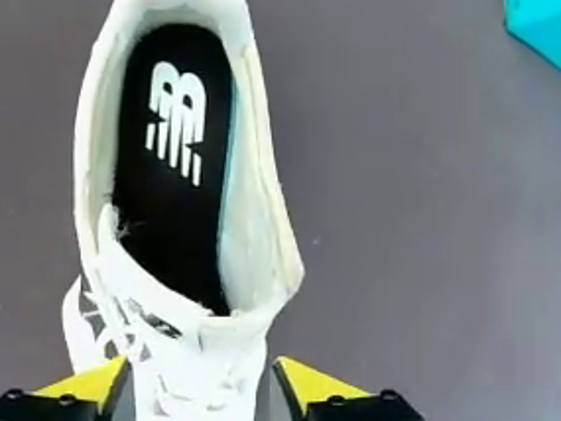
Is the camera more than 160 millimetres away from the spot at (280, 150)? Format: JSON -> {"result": true}
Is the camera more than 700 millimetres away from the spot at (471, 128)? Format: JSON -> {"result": false}
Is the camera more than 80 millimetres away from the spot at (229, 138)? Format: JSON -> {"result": true}
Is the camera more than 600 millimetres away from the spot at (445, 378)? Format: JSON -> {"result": false}
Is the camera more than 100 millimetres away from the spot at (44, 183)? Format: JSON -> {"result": true}
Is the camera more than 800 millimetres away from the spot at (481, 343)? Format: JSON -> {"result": false}
